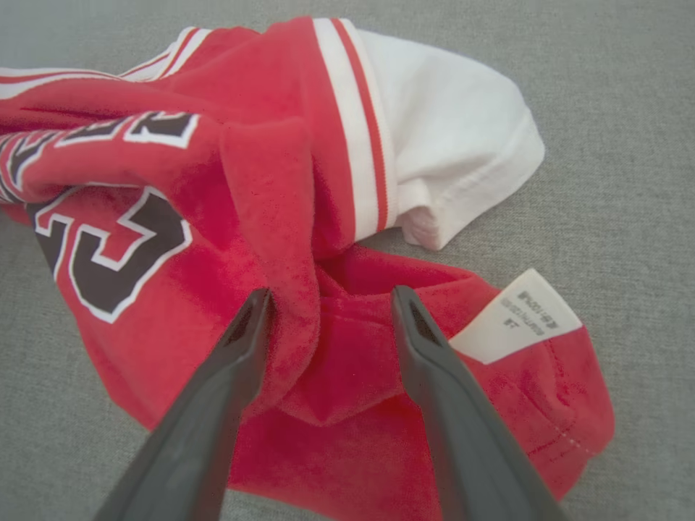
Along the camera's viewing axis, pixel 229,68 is 0.148 m out.
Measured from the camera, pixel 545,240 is 0.151 m away.
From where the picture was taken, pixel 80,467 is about 0.142 m away.
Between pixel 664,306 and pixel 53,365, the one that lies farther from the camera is pixel 53,365.
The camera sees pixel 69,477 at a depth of 0.142 m.
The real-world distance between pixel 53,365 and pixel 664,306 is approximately 0.267 m.
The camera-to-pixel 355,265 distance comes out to 0.154 m.
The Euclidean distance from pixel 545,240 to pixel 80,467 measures 0.222 m.
